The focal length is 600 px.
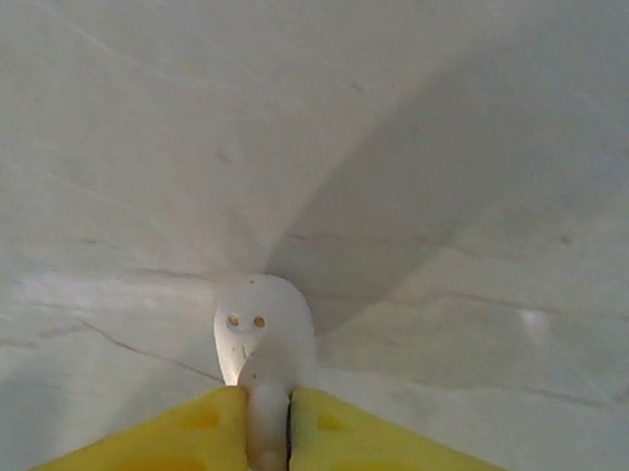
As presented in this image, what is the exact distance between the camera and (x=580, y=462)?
4.30 inches

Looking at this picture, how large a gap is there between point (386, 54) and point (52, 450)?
0.331ft

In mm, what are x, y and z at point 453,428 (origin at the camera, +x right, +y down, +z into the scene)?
(24, 33, 109)

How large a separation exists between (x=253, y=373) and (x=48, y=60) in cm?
5.8

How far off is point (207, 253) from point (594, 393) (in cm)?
6.7

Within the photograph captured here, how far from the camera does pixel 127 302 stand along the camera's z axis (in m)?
0.105

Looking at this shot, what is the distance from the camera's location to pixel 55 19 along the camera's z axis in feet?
0.280

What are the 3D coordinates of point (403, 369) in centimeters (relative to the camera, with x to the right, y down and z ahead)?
(1.5, 2.2, 10.5)

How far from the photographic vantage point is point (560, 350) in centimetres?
10.1

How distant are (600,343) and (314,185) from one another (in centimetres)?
5.1

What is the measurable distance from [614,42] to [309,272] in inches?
2.13

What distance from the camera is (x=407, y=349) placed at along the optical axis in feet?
0.338

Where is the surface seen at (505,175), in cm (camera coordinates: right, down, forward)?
(2.8, -0.9, 9.0)

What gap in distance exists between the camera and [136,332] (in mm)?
107

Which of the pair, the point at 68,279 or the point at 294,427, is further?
the point at 68,279

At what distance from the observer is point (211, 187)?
0.094m

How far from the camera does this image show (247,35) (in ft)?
0.276

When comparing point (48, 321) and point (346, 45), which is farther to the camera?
point (48, 321)

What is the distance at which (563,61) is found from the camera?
0.271 feet

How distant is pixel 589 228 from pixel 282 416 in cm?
5.3

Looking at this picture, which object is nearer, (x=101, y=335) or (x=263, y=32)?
(x=263, y=32)
